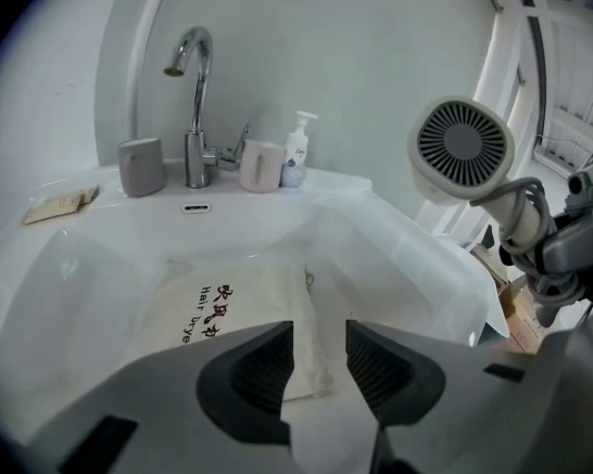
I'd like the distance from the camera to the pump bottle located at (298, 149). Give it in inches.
Its depth is about 12.9 in.
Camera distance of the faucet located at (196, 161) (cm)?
The camera is 27.3 cm from the faucet located at (196, 161).
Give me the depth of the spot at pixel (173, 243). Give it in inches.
Depth: 11.6 in.
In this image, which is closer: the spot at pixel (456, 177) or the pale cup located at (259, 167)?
That would be the spot at pixel (456, 177).
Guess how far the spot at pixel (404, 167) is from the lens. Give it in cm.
Around 69.5 cm.
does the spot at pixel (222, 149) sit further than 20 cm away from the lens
Yep.
